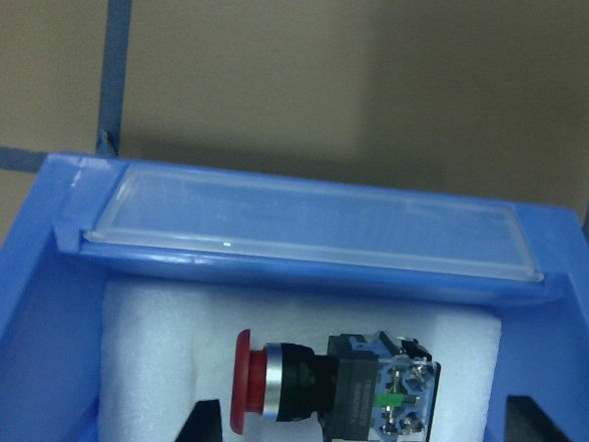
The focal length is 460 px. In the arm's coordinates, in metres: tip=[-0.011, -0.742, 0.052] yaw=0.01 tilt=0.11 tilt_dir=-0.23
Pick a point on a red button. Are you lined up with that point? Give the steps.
Red button: at (335, 386)
Where the gripper would land: (351, 385)
Offset right in the picture ~ -0.006 m
Offset up in the picture ~ -0.001 m
Picture right, in the arm's axes = (cos(yaw), sin(yaw)) = (cos(0.01), sin(0.01)) = (1.000, 0.010)
Picture up, in the arm's axes = (-sin(yaw), cos(yaw)) = (-0.010, 1.000)
Move = offset right * picture right + offset up * picture up = -0.006 * (1.000, 0.010) + (-0.001) * (-0.010, 1.000) = (-0.006, -0.001) m
Goal = tip + move = (-0.011, -0.742) + (-0.006, -0.001) = (-0.017, -0.743) m
Length of the move = sqrt((-0.006)**2 + (-0.001)**2) = 0.006 m
Lined up (within 0.02 m)? 0.006 < 0.02, so yes
